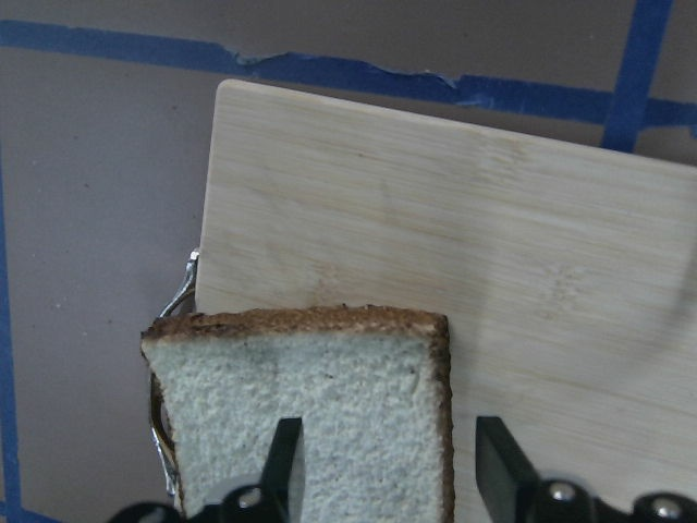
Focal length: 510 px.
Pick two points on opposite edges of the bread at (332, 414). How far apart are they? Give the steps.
Physical span: about 10.1 cm
Endpoints: (169, 414), (450, 414)
Span in pixels = 450 - 169 = 281 px
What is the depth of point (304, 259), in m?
0.176
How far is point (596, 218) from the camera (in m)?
0.153
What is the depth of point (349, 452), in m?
0.175
